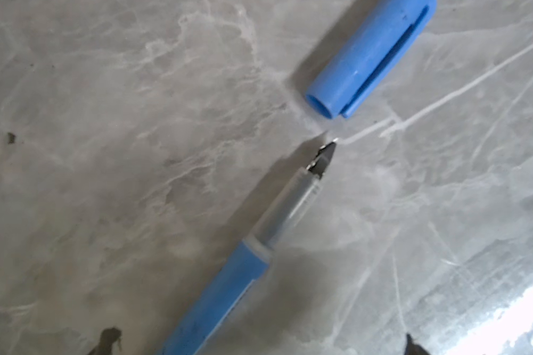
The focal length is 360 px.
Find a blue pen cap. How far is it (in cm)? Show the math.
Location: (392, 26)
Edge pixels: (360, 26), (399, 58)
Size in the image = sqrt((399 - 360)**2 + (58 - 26)**2) = 50 px
Actual size ~ 1.8 cm
Depth = focal length * actual size / size in the image = 360 * 1.8 / 50 = 13.0 cm
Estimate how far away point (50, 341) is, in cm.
12.3
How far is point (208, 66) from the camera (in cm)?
12.7
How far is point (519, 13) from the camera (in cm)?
13.1
